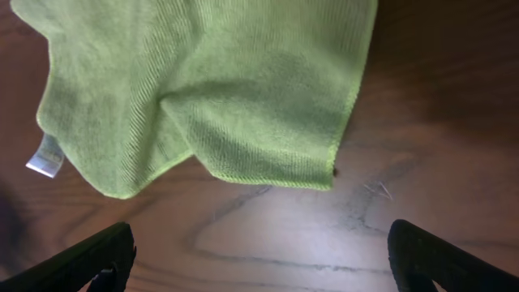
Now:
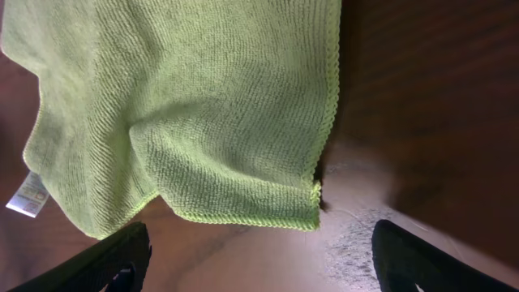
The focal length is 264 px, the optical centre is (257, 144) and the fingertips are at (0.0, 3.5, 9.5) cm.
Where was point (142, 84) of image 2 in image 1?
[179, 62]
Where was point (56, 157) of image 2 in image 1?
[73, 122]
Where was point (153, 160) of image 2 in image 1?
[194, 129]
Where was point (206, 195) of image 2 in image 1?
[240, 161]
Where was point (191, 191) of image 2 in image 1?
[228, 157]
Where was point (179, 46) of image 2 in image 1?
[219, 31]
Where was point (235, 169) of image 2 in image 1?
[272, 141]
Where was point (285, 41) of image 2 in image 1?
[321, 43]
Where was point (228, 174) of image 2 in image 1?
[259, 145]
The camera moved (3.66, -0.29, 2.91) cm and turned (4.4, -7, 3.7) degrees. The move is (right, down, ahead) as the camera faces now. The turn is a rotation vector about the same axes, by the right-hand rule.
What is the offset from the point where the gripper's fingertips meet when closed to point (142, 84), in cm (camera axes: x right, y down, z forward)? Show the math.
In image 1: (179, 62)
Lens distortion: small
Corrected for the turn = (179, 62) rotated by (-4.4, 7, -3.7) degrees = (210, 90)
Parallax in x = 210 − 142 = 68 px
Pixels from centre = 210 − 257 = -47 px
Depth = (focal length × move right − pixels from centre × move ahead) / parallax = (264 × 3.66 − (-47) × 2.91) / 68 = (966.24 − (-136.77)) / 68 = 1103.01 / 68 = 16.2 cm
Right of the camera = (x − centre x) × depth / focal length = (142 − 257) × 16.2 / 264 = -7.1 cm
Down from the camera = (y − centre y) × depth / focal length = (84 − 144) × 16.2 / 264 = -3.7 cm
Offset = (right, down, depth) − fingertips = (-7.1, -3.7, 16.2) − (0.0, 3.5, 9.5) = (-7.1, -7.2, 6.7) cm
If I closed now, would that point be between the fingertips? no
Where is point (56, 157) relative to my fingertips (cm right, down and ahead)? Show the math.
In image 1: (73, 122)
Lens distortion: small
Corrected for the turn = (73, 122) rotated by (-4.4, 7, -3.7) degrees = (117, 153)
Parallax in x = 117 − 56 = 61 px
Pixels from centre = 117 − 257 = -140 px
Depth = (focal length × move right − pixels from centre × move ahead) / parallax = (264 × 3.66 − (-140) × 2.91) / 61 = (966.24 − (-407.4)) / 61 = 1373.64 / 61 = 22.5 cm
Right of the camera ≈ -17.3 cm
Down from the camera ≈ 1.1 cm
Offset = (right, down, depth) − fingertips = (-17.3, 1.1, 22.5) − (0.0, 3.5, 9.5) = (-17.3, -2.4, 13.0) cm
If I closed now, would that point be between the fingertips? no
